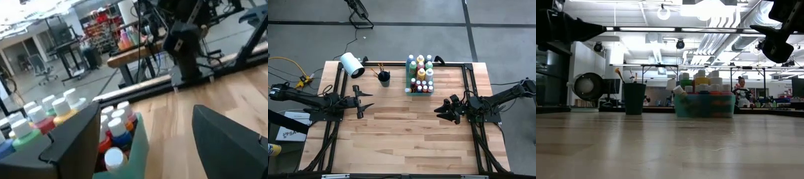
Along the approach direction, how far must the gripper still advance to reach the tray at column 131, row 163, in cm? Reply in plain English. The along-axis distance from the fingertips to the tray at column 131, row 163 works out to 19.2 centimetres.
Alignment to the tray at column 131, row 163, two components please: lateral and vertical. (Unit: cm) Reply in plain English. In the wrist camera view, aligning the jaws with the tray at column 131, row 163 takes a move of 0.7 centimetres to the left and 18.5 centimetres down.
